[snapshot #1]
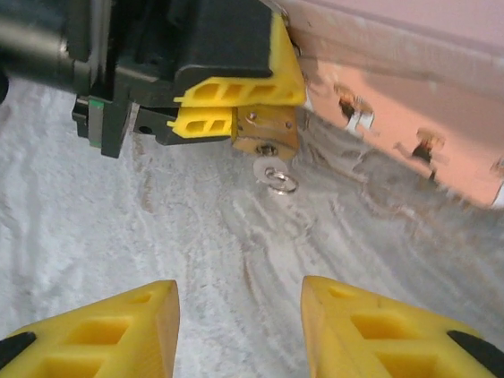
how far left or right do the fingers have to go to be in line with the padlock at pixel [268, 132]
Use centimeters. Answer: 1.3 cm to the right.
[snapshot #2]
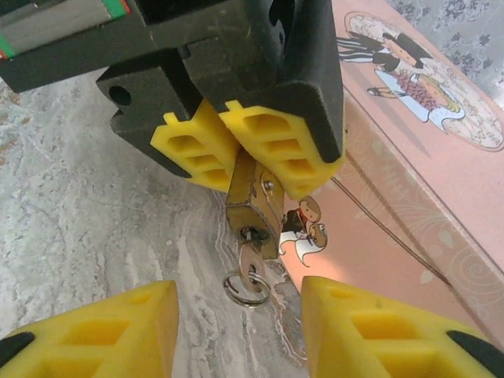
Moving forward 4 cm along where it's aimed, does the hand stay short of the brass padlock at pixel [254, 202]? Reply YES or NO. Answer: NO.
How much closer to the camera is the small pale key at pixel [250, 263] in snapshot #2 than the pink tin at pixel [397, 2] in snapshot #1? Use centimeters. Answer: 3.4 cm.
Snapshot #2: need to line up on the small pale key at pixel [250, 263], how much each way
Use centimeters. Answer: 0.3 cm to the right, 0.2 cm up.
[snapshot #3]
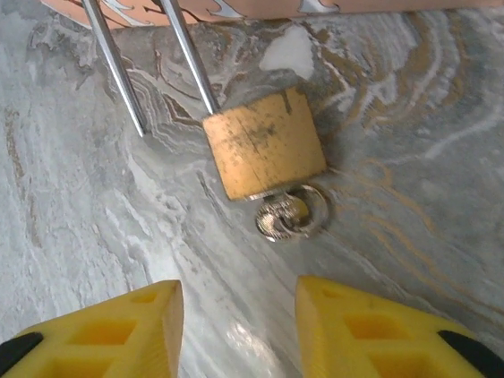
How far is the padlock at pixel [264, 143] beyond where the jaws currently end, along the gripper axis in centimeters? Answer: 1.4 cm.
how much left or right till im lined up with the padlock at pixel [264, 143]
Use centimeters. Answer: 0.6 cm to the right.
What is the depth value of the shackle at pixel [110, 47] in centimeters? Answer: 10.2 cm.
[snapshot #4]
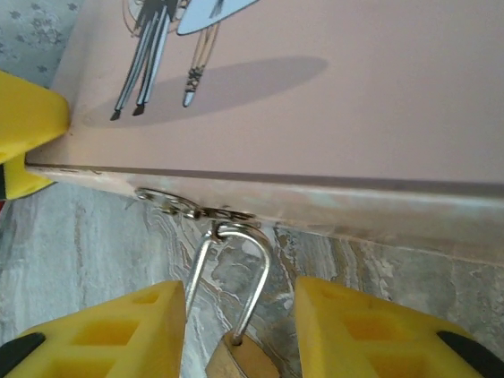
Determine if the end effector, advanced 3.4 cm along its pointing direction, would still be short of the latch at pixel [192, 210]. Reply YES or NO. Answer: NO.
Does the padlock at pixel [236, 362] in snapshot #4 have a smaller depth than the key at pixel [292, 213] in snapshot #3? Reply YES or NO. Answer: NO.
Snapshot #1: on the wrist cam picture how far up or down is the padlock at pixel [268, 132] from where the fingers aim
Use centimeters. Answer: 2.0 cm up.
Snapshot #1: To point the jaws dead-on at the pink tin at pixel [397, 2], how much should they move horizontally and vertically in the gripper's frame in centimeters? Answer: 6.2 cm to the right, 7.1 cm up.
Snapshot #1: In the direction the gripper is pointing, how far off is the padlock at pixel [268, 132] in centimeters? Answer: 7.2 cm.
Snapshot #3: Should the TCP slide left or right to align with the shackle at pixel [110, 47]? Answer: Left.
